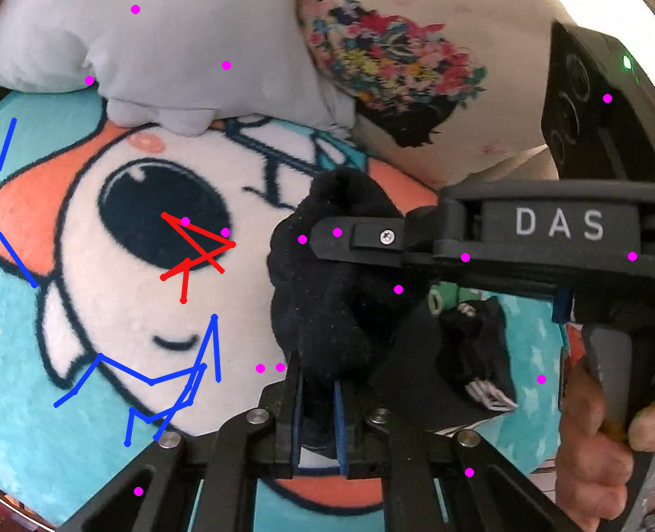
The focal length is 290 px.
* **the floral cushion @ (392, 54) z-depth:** 0.191 metres.
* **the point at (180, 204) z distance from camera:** 0.185 metres.
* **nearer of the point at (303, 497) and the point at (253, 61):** The point at (303, 497).
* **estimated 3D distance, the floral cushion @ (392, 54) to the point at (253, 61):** 0.116 metres.
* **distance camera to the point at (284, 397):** 0.088 metres.
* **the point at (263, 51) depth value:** 0.187 metres.
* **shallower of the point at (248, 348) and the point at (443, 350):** The point at (248, 348).
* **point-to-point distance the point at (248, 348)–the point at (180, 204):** 0.113 metres.
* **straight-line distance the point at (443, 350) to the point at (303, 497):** 0.169 metres.
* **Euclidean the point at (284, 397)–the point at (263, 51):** 0.248 metres.
